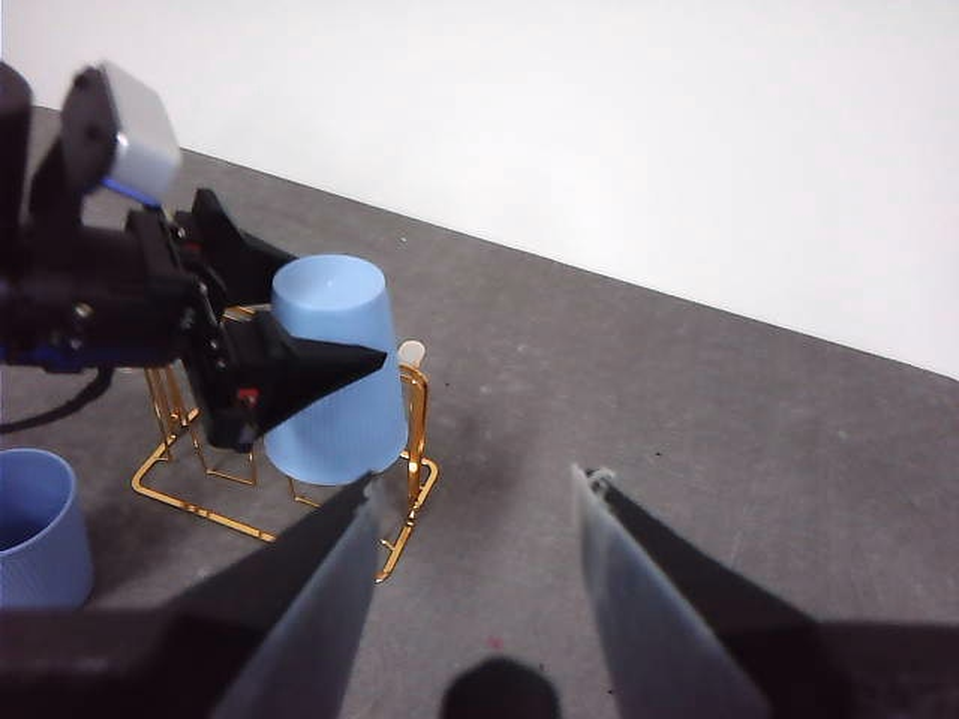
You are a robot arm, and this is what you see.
Relative to the hand, does the ribbed blue plastic cup at 45,550 fall on the left or right? Format: JSON
Answer:
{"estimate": "left"}
How far must I push the gripper forward so the fingertips line up with the ribbed blue plastic cup at 45,550 in cm? Roughly is fine. Format: JSON
Answer:
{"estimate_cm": 23}
How far are the pincers' tips from the pale blue cup at 331,298 in cm? Roughly is fine. Format: JSON
Answer:
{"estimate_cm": 23}
how far up or down should you move the gripper, in its own frame, to line up on the ribbed blue plastic cup at 45,550 in cm? Roughly is fine. Format: JSON Positive means down.
Answer:
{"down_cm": 19}
